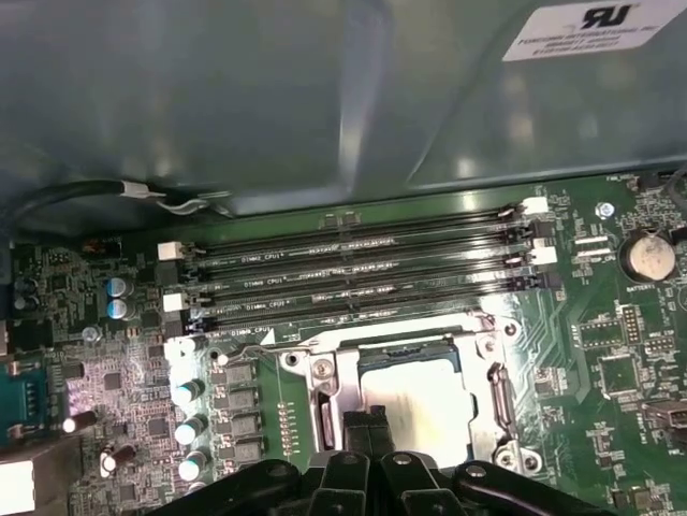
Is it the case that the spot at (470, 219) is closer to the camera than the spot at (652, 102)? No.
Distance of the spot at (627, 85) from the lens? 0.107 meters.
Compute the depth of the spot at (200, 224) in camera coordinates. 0.182 meters.
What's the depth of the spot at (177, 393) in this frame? 0.169 meters.
